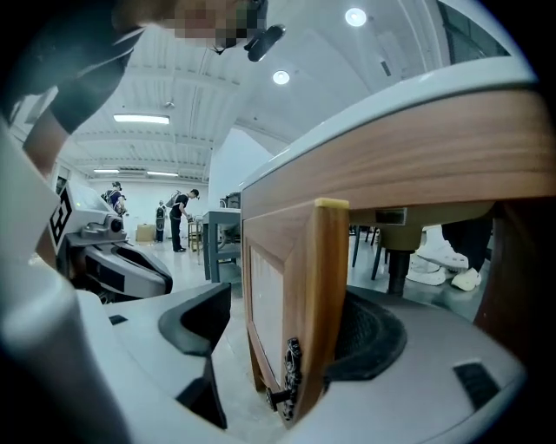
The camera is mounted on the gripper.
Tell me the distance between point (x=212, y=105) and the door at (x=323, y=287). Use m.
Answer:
Roughly 3.02 meters in a straight line.
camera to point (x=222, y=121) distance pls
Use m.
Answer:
That's 2.18 meters.
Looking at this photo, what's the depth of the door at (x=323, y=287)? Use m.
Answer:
Maybe 0.06 meters.
